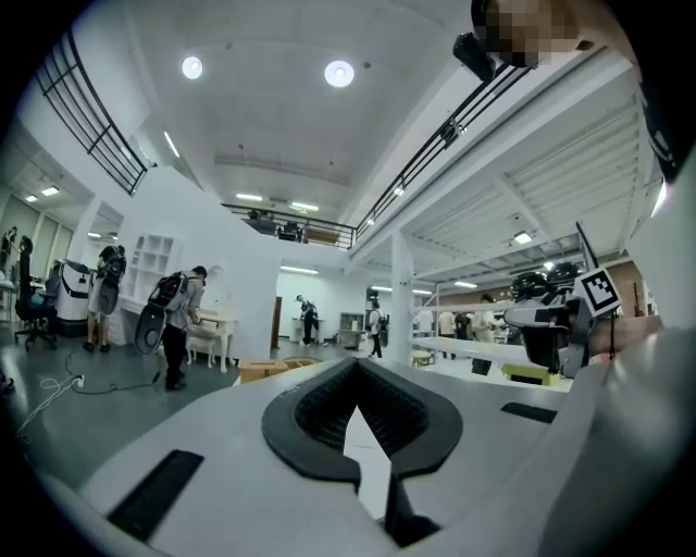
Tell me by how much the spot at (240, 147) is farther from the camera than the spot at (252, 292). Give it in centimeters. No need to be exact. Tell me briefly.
Around 169 centimeters deeper.

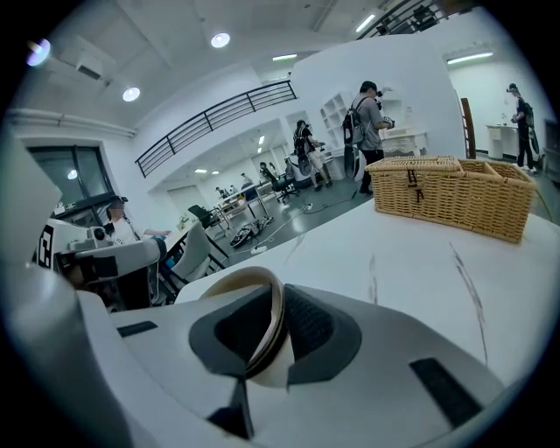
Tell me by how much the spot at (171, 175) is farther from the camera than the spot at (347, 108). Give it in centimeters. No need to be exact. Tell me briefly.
Around 163 centimeters deeper.

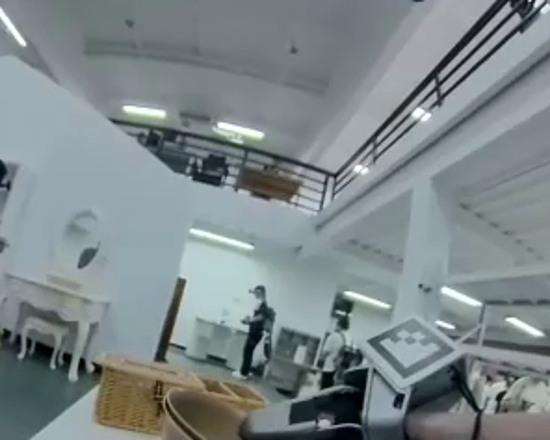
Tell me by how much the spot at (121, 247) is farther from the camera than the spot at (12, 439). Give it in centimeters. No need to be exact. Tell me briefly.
Around 180 centimeters deeper.

